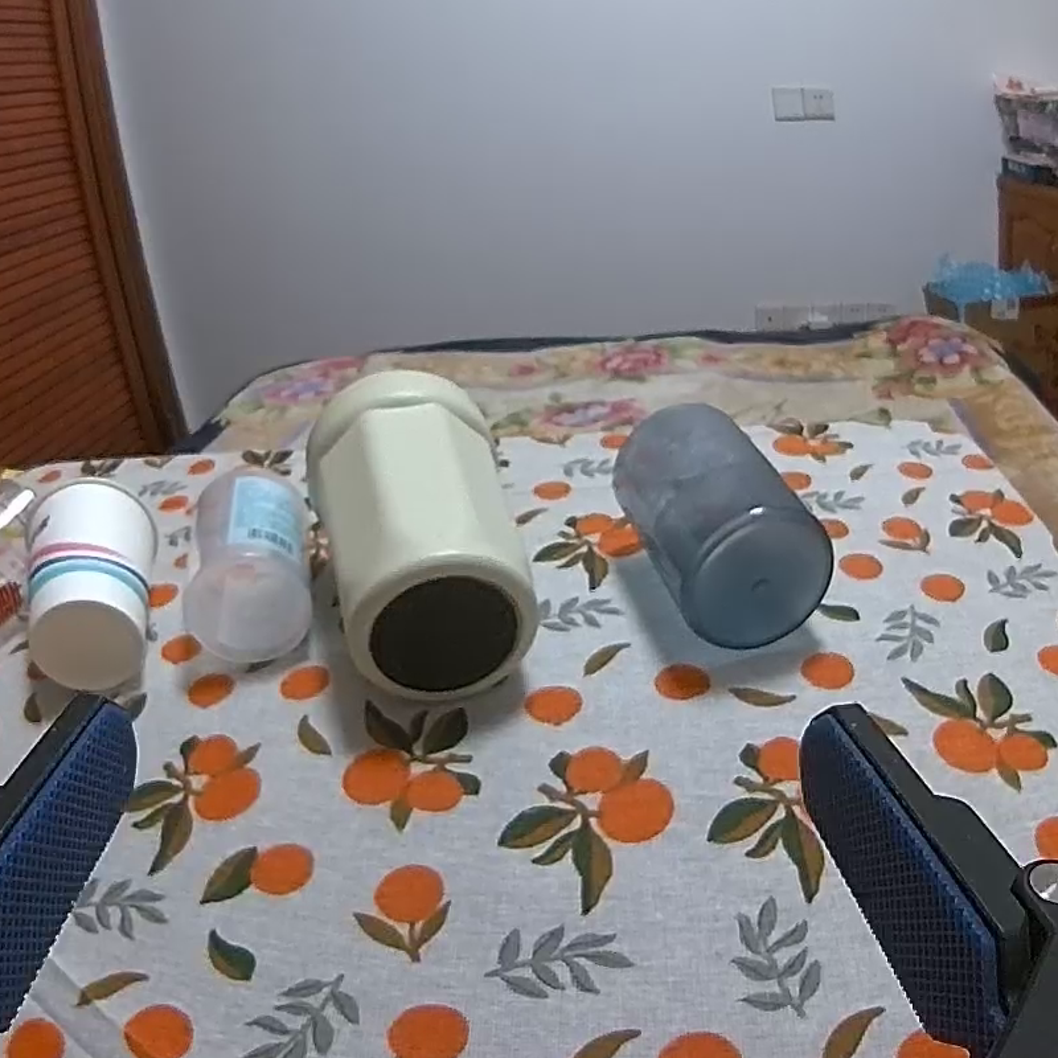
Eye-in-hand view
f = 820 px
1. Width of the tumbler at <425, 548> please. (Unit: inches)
about 2.7 inches
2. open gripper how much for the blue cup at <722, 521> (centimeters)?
about 6.0 centimeters
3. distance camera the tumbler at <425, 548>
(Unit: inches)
about 10.5 inches
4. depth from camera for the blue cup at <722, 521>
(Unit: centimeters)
about 28.2 centimeters
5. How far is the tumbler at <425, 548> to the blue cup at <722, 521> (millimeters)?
about 107 millimeters
